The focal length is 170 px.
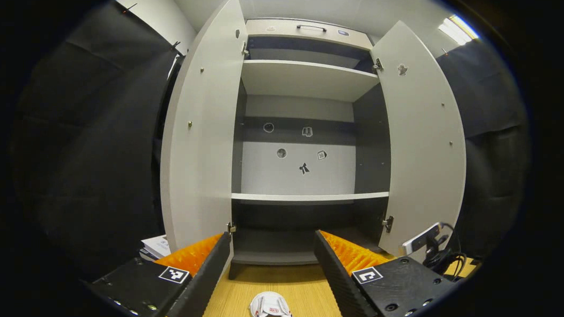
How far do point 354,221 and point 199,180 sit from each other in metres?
0.65

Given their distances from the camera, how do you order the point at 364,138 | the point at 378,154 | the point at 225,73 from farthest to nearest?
the point at 364,138, the point at 378,154, the point at 225,73

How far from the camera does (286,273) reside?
0.47 m

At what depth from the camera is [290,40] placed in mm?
504

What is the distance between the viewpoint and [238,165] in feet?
2.05

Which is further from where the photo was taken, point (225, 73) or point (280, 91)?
point (280, 91)

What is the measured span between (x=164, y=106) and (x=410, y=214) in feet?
4.47

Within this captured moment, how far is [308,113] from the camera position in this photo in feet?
2.35

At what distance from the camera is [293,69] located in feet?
1.65

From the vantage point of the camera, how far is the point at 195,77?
0.604 ft

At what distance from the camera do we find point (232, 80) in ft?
1.22

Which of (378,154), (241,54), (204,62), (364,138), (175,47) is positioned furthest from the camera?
(175,47)

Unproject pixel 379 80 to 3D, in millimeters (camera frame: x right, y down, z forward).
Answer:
(353, -318, 478)

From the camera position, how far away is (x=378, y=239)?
1.423ft

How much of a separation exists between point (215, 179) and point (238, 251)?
0.30m

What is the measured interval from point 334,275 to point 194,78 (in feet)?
0.91

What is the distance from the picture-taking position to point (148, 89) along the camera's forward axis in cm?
70.8

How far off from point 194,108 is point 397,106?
0.51 m

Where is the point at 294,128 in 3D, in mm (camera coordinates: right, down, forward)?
(54, -148, 717)

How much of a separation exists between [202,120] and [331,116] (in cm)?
61.7

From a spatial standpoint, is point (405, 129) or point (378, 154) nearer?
point (405, 129)

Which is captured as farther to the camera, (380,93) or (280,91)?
(280,91)

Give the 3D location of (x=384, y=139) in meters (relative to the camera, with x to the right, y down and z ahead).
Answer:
(0.336, -0.072, 0.483)
